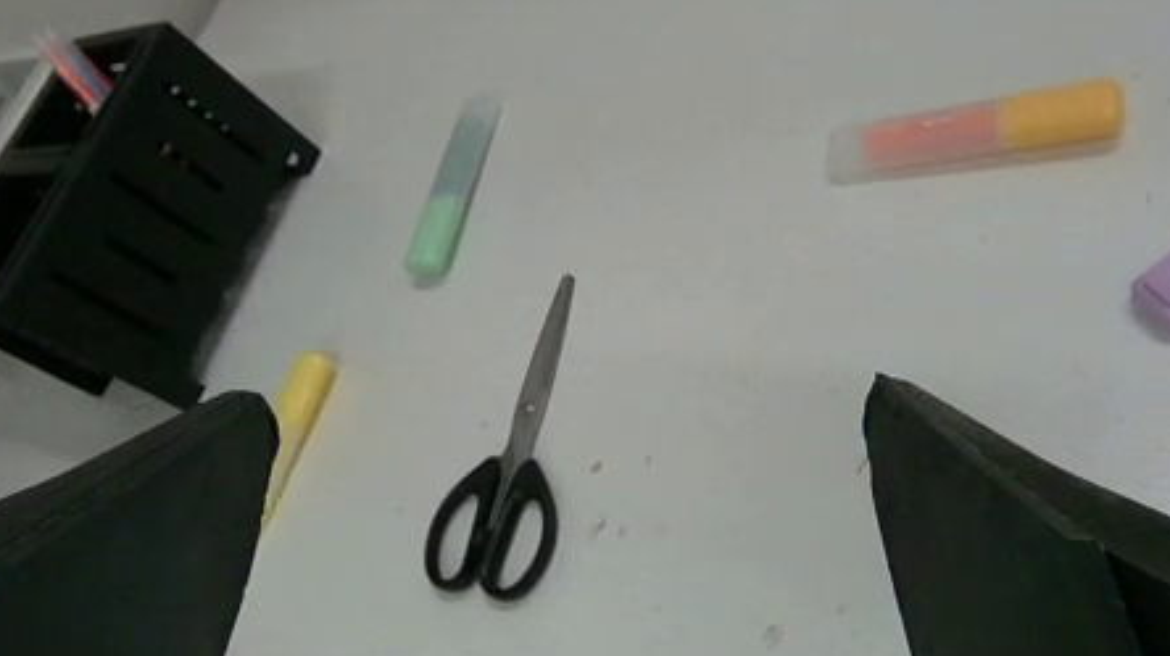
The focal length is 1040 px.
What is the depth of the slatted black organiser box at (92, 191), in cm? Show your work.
True span ≈ 14.9 cm
Edges: (6, 148), (244, 267)
Apparent span = √((244 − 6)² + (267 − 148)²) = 266 px
Distance from the camera = focal length × true span / apparent span = 1040 × 14.9 / 266 = 58.3 cm
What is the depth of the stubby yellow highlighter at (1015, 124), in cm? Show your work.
True span ≈ 12.1 cm
Edges: (827, 156), (1124, 106)
Apparent span = √((1124 − 827)² + (156 − 106)²) = 301 px
Distance from the camera = focal length × true span / apparent span = 1040 × 12.1 / 301 = 41.8 cm
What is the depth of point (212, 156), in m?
0.610
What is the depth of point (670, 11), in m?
0.572
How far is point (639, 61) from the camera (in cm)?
56.3
